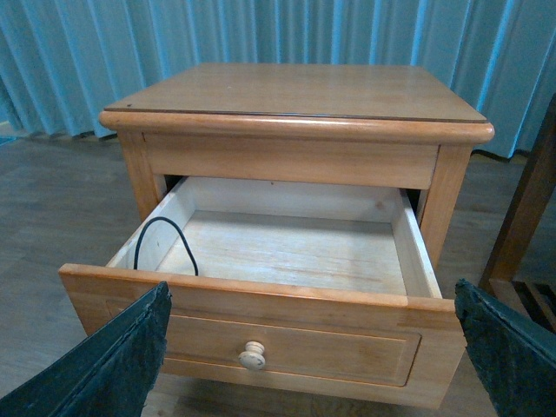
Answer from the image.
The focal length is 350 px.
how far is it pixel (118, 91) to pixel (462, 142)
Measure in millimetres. Estimated: 1736 millimetres.
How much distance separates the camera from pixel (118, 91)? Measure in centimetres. The depth is 170.8 centimetres.
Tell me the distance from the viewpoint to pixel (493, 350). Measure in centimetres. 8.2 centimetres.
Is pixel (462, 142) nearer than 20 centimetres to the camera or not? No.
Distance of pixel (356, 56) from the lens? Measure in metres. 1.458 metres from the camera.
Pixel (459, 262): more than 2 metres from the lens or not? No.
